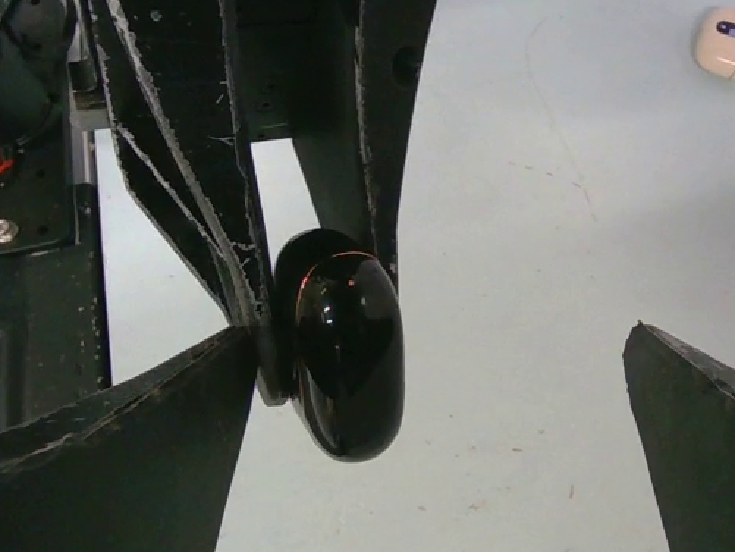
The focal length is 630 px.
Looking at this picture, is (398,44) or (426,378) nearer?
(398,44)

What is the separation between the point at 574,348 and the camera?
0.370 m

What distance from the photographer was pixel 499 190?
16.08 inches

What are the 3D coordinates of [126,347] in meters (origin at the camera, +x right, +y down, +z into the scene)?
(-0.140, 0.042, 0.391)

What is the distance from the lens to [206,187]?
5.44 inches

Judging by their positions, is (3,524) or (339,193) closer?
(3,524)

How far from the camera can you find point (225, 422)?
13.3cm

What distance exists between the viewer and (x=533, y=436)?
13.97 inches

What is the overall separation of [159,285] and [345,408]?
0.290m

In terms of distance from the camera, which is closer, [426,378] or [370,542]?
[370,542]

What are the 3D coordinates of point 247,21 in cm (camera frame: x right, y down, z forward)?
(-2.8, -6.1, 15.4)

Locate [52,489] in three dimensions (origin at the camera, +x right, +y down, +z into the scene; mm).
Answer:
(-36, 25, 77)

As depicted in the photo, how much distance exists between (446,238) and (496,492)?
155 mm

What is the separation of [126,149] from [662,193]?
346 mm

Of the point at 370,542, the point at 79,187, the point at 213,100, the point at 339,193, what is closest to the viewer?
the point at 213,100

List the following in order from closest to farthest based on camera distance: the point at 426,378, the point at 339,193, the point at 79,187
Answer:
the point at 339,193
the point at 426,378
the point at 79,187

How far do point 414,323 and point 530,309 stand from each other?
7.2 centimetres

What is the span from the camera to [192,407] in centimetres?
11.7

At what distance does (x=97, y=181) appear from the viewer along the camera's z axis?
43.0cm

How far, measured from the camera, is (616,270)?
0.384 m

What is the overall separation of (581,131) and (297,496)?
0.295m

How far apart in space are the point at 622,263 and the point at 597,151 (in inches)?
3.21

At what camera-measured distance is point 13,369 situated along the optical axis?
38.9cm
